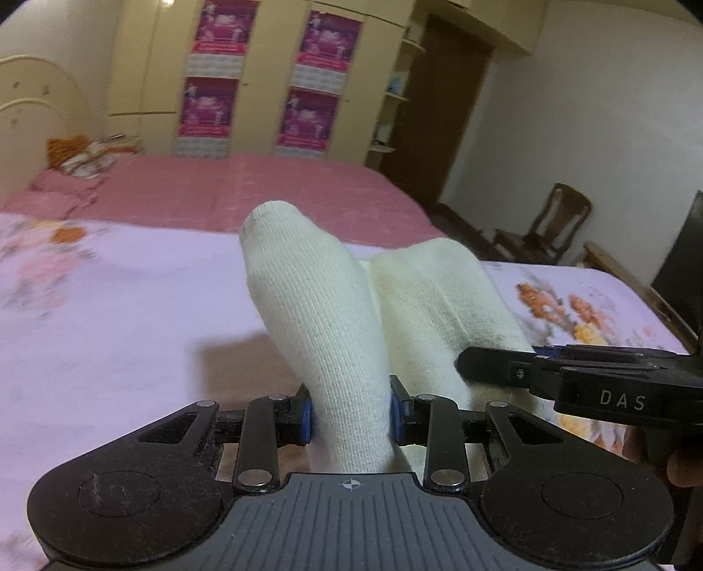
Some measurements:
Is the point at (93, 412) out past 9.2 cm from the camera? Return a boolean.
True
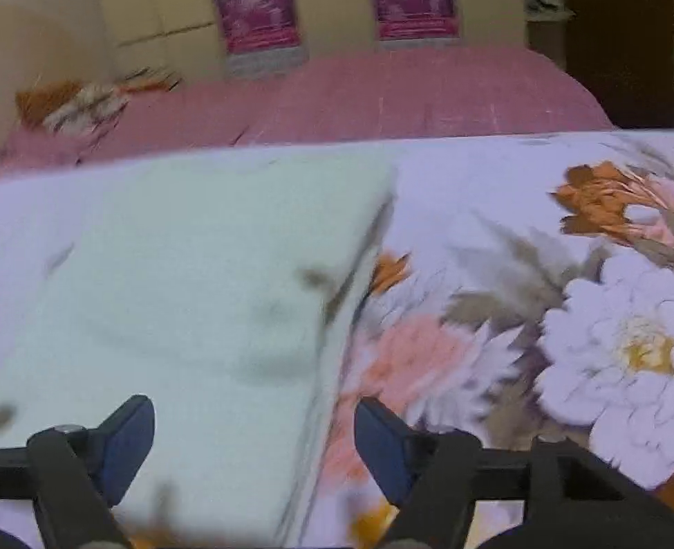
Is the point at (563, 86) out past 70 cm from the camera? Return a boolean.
True
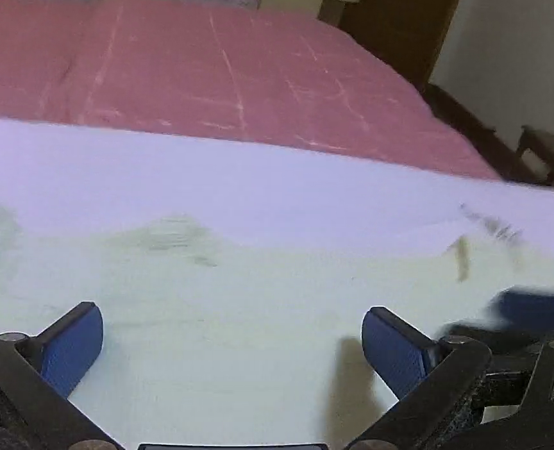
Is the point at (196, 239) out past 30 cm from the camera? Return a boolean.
False
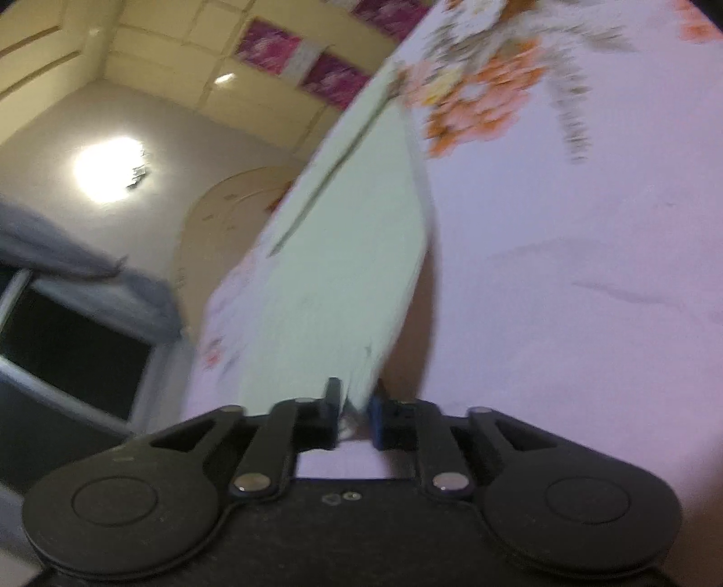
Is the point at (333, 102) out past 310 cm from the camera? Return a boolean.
False
